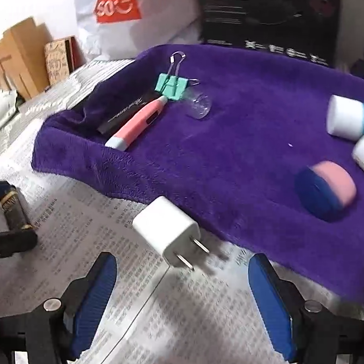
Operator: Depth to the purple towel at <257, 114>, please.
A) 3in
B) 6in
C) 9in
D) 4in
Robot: C
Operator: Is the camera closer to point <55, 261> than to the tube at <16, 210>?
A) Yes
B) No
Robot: A
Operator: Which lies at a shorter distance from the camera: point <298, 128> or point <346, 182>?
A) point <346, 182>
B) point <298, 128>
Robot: A
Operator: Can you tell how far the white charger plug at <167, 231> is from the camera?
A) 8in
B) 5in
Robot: B
